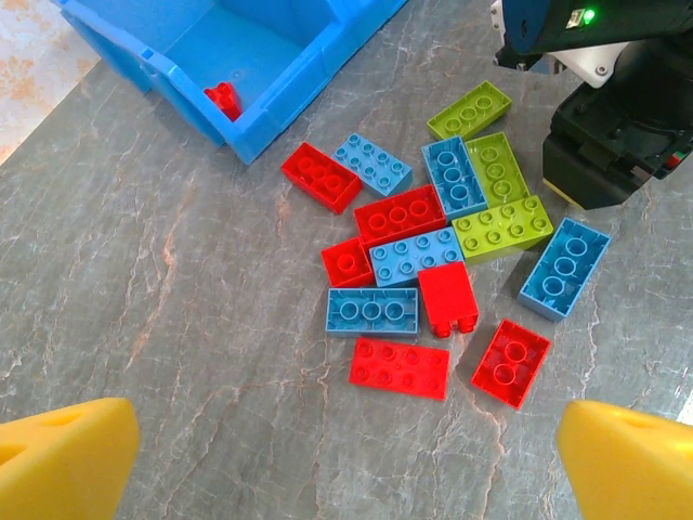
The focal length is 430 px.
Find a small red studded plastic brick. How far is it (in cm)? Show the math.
Pixel: (393, 367)
Endpoints: (353, 360), (447, 376)
Apparent size = √((447 - 353)² + (376 - 360)²) = 95 px
True size ≈ 6.3 cm
Depth = focal length · true size / apparent size = 430 · 6.3 / 95 = 28.5 cm
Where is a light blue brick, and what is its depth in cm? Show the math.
Pixel: (448, 163)
Endpoints: (434, 186), (473, 170)
Apparent size = √((473 - 434)² + (186 - 170)²) = 42 px
True size ≈ 3.1 cm
Depth = focal length · true size / apparent size = 430 · 3.1 / 42 = 31.7 cm
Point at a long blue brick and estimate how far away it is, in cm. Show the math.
Pixel: (566, 265)
Endpoints: (539, 312), (587, 228)
Apparent size = √((587 - 539)² + (312 - 228)²) = 97 px
True size ≈ 6.7 cm
Depth = focal length · true size / apparent size = 430 · 6.7 / 97 = 29.7 cm
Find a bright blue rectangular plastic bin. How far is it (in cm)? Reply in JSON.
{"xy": [279, 49], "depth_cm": 44.4}
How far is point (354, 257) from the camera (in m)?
0.323
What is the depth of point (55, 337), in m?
0.379
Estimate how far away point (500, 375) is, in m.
0.267
